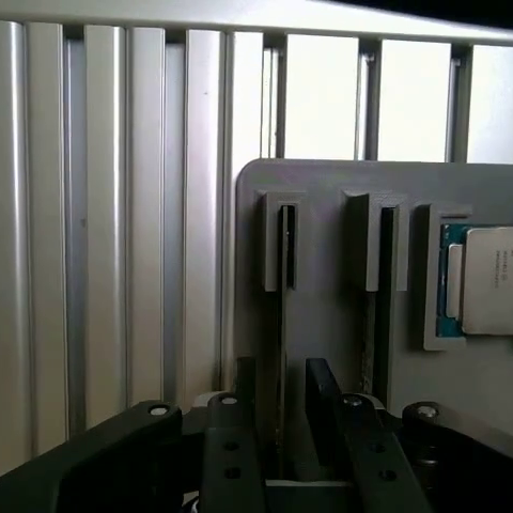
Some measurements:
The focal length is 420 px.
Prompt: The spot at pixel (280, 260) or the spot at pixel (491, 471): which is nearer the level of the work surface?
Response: spot at pixel (280, 260)

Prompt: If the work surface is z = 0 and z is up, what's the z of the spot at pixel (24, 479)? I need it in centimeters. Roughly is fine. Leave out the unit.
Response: 10

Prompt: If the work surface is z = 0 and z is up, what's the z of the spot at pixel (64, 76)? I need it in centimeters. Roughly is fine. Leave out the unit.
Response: 0

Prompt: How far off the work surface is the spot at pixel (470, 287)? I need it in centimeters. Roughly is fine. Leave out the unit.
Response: 2

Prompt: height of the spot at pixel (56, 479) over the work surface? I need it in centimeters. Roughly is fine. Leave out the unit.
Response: 10

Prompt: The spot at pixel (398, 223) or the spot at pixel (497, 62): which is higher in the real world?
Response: spot at pixel (398, 223)

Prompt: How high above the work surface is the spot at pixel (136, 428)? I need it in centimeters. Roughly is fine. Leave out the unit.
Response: 9

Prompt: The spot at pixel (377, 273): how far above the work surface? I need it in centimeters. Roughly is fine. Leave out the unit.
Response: 3

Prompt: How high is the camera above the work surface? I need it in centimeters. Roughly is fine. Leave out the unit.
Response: 18

